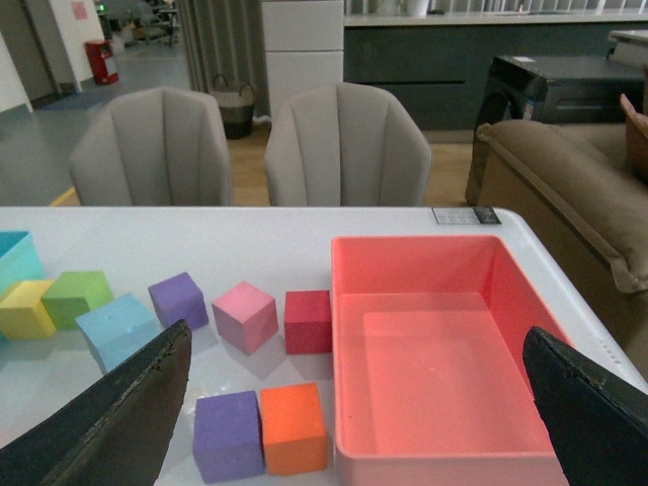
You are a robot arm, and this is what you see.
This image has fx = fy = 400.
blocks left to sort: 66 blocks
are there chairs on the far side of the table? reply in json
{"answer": "yes"}

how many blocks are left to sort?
66 blocks

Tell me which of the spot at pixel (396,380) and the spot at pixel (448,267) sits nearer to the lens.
the spot at pixel (396,380)

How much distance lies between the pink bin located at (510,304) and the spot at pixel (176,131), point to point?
40in

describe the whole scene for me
colorful blocks are scattered on a white table next to an open, empty pinkish-red bin, and dark gripper fingers poke in from both sides. behind the table are two grey chairs, and a brown padded piece of furniture sits off to the right. further back there's a counter with dark cabinets and a room with a grey floor.

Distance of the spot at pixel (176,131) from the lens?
46in

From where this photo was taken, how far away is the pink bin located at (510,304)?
21in

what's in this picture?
a white table with colorful blocks and an empty pinkish-red bin on it, with two grey chairs behind it.

